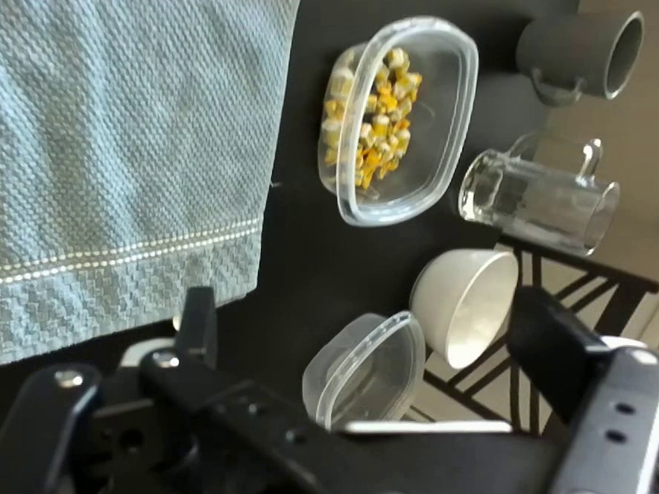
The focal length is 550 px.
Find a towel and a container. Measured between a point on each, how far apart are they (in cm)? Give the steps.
Towel: pixel (30, 128), depth ~ 29.9 cm
Container: pixel (437, 46), depth ~ 47.0 cm
Offset across the image ~ 29.8 cm
Depth offset = 47.0 - 29.9 = 17.1 cm
Straight-line distance = sqrt(offset across the image**2 + depth offset**2) = sqrt(29.8**2 + 17.1**2) = 34.4 cm
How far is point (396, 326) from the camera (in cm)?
55.6
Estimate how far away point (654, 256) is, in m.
1.21
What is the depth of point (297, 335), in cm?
53.7
